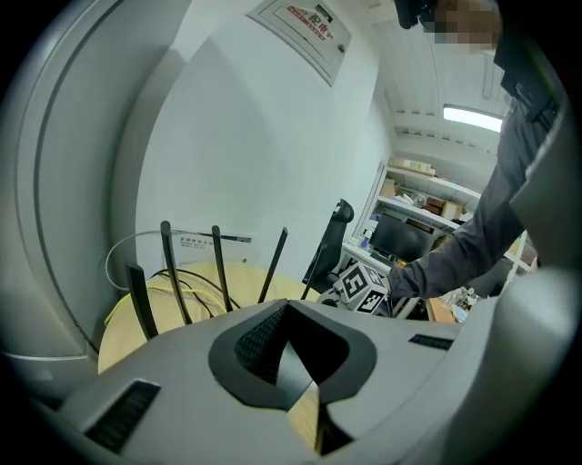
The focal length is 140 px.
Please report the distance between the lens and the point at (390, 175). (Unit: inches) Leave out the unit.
65.0
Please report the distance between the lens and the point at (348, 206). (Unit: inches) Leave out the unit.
44.6
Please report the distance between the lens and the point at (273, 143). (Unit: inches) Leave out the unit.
17.6
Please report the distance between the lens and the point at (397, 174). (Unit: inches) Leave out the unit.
59.5
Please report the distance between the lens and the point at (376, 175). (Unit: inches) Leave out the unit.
64.7
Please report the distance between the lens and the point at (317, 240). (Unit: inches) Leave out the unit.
34.4
